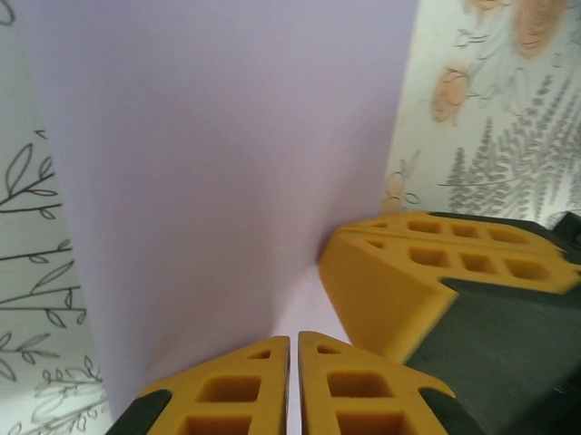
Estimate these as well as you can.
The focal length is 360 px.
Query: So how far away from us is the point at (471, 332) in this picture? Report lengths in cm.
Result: 8.2
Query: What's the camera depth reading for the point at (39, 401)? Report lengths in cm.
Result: 7.9
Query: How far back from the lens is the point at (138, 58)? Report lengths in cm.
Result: 6.4
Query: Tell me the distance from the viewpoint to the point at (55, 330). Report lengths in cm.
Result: 7.5
